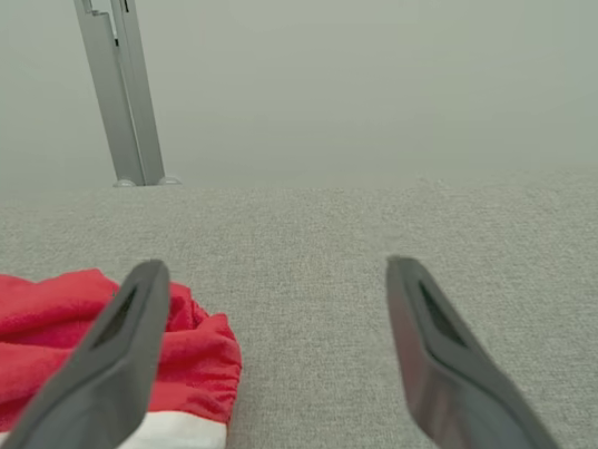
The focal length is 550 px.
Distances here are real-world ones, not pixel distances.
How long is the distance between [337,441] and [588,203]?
0.917 feet

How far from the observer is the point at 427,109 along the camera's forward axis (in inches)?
29.18

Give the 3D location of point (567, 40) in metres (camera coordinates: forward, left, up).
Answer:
(0.698, -0.328, 0.225)

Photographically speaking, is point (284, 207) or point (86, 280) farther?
point (284, 207)

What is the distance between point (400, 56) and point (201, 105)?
0.875 ft

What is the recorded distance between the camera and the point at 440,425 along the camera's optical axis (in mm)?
82

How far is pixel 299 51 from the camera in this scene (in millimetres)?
704

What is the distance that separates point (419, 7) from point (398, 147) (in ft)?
0.59

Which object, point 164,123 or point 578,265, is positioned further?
point 164,123

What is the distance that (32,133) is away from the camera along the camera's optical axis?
75.8 cm

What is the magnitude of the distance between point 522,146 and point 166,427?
0.70 m

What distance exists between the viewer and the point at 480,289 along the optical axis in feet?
1.03

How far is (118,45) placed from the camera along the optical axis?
701 millimetres

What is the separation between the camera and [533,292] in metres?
0.31

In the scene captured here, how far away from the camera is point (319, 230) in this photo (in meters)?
0.38

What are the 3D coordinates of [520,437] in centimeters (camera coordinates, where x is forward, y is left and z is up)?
(7.1, -2.8, -2.7)

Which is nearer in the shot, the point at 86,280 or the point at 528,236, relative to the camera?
the point at 86,280

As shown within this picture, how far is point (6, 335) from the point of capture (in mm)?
212

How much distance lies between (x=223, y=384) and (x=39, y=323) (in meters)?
0.08

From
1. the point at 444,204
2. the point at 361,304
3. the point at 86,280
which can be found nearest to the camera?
the point at 86,280

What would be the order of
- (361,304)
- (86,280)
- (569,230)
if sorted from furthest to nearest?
(569,230)
(361,304)
(86,280)

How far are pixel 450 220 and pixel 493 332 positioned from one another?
118 millimetres

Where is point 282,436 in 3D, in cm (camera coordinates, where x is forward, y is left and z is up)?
(23.0, 0.7, -8.9)
